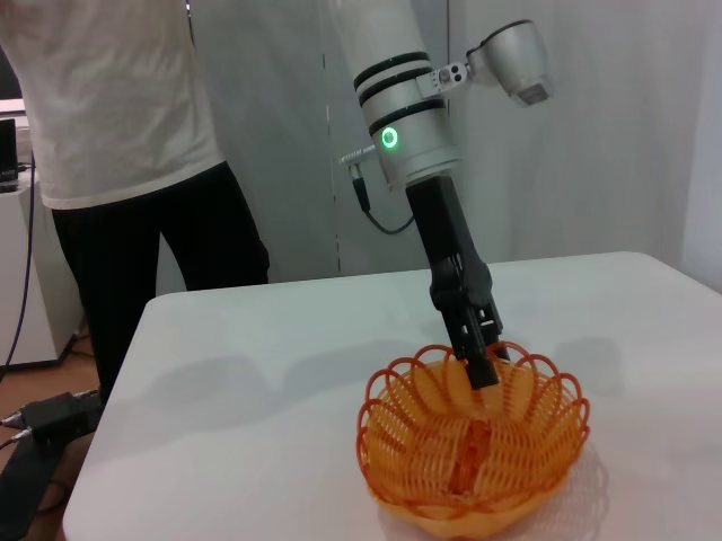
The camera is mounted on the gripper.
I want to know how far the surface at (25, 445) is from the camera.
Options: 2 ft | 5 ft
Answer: 5 ft
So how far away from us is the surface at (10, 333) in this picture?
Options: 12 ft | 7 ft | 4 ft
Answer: 7 ft
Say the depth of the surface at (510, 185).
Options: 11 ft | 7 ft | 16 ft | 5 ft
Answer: 5 ft
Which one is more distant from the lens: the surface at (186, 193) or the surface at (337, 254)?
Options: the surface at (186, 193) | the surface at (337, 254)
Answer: the surface at (337, 254)
